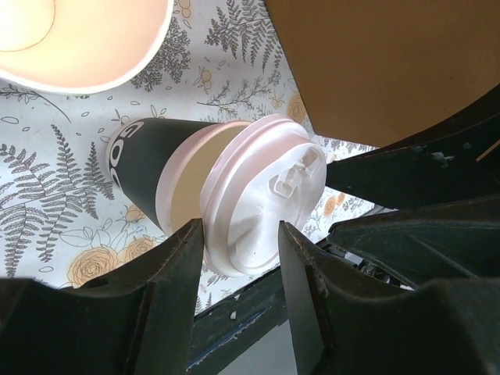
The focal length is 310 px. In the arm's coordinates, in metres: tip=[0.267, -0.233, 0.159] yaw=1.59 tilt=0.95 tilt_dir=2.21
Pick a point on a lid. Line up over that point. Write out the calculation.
Lid: at (264, 181)
Going straight down, the gripper lands at: (241, 227)
Offset right in the picture ≈ 0.010 m
Offset up in the picture ≈ 0.023 m
Picture right, in the arm's axes = (cos(yaw), sin(yaw)) = (cos(1.59), sin(1.59)) = (-0.019, 1.000)
Picture up, in the arm's axes = (-sin(yaw), cos(yaw)) = (-1.000, -0.019)
Move = offset right · picture right + offset up · picture up = 0.010 · (-0.019, 1.000) + 0.023 · (-1.000, -0.019) = (-0.023, 0.010) m
Goal = tip + move = (0.267, -0.233) + (-0.023, 0.010) = (0.244, -0.223) m
Length of the move = √((-0.023)² + 0.010²) = 0.025 m
Already lined up (within 0.02 m)? 0.025 ≥ 0.02, so no
